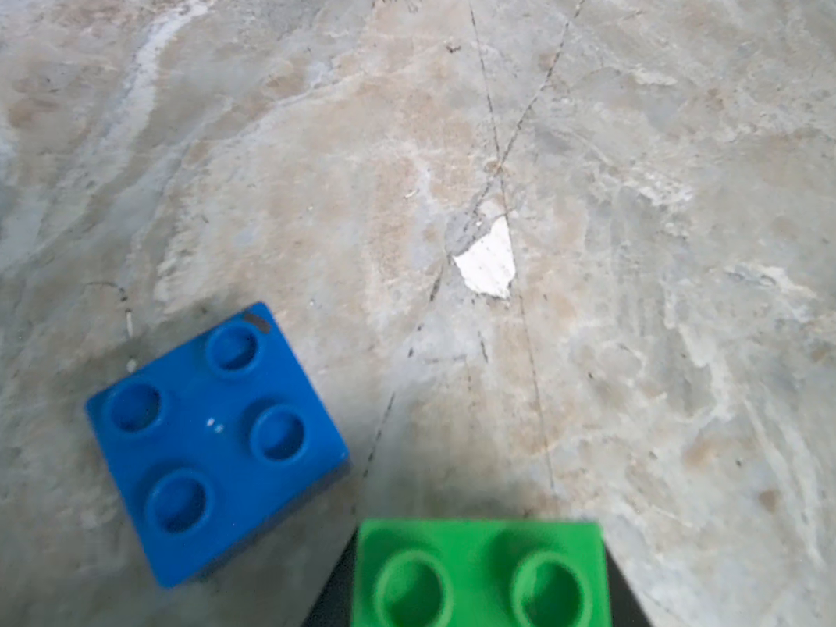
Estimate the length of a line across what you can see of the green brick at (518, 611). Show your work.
Physical size ~ 3.2 cm
Opposite edges: (352, 611), (609, 611)
Apparent size = 609 - 352 = 257 px
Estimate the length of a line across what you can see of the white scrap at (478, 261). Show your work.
Physical size ~ 1.4 cm
Opposite edges: (457, 265), (513, 256)
Apparent size = sqrt((513 - 457)**2 + (265 - 256)**2) = 57 px
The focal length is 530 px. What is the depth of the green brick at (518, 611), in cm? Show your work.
Distance = focal length * physical size / apparent size = 530 * 3.2 / 257 = 6.6 cm
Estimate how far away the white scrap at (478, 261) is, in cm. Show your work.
Distance = focal length * physical size / apparent size = 530 * 1.4 / 57 = 13.0 cm
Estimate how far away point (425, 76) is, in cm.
15.5
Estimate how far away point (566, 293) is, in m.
0.13
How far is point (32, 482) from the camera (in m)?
0.10
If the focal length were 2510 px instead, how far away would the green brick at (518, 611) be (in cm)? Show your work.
Distance = focal length * physical size / apparent size = 2510 * 3.2 / 257 = 31.3 cm
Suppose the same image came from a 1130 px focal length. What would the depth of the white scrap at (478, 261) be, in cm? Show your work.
Distance = focal length * physical size / apparent size = 1130 * 1.4 / 57 = 27.8 cm
